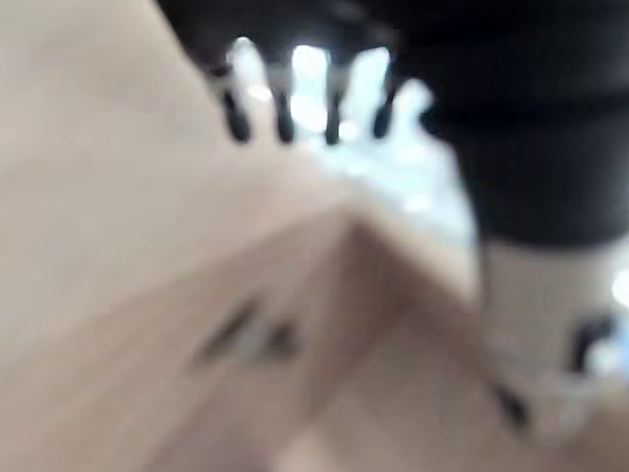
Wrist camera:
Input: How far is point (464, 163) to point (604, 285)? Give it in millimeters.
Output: 64 mm
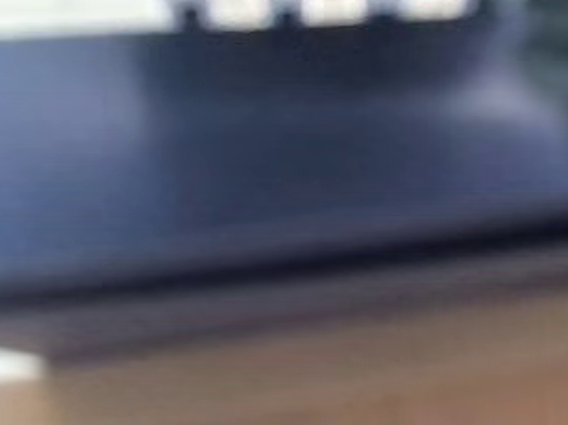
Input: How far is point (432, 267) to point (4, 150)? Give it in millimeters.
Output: 56 mm
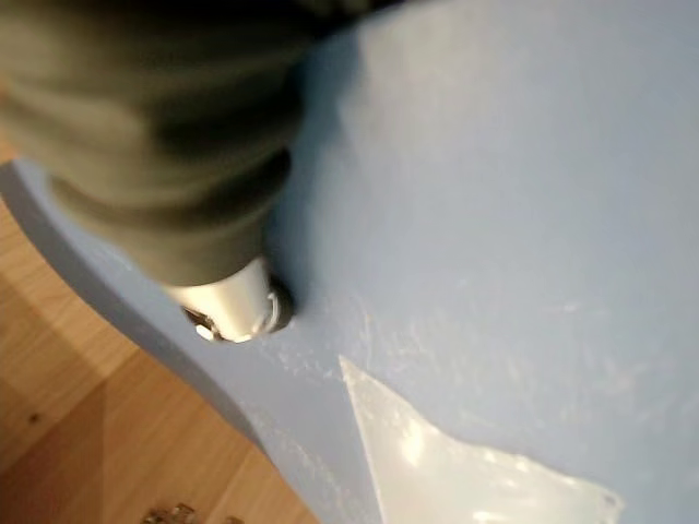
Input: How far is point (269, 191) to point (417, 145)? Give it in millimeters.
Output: 32 mm
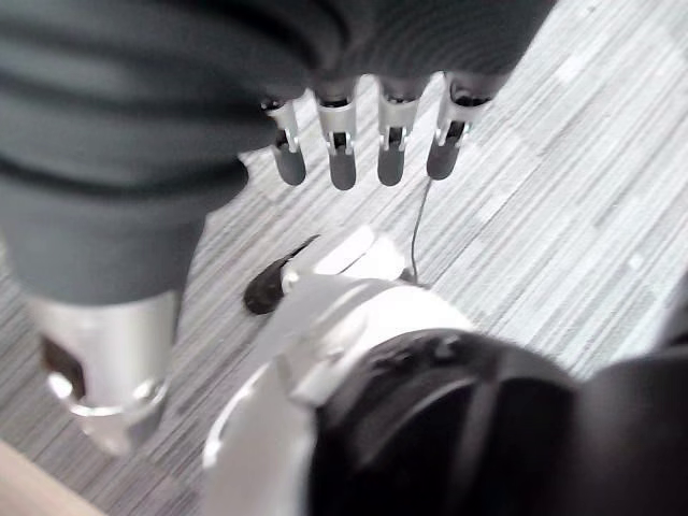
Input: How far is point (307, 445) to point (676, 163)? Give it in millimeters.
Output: 949 mm
